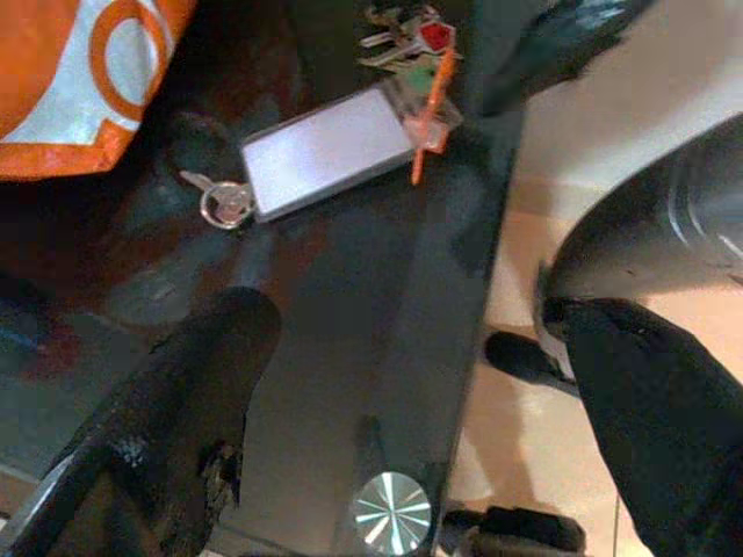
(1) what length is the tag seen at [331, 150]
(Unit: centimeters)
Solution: 8.5 centimeters
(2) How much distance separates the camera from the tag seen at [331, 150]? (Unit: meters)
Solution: 0.240 meters
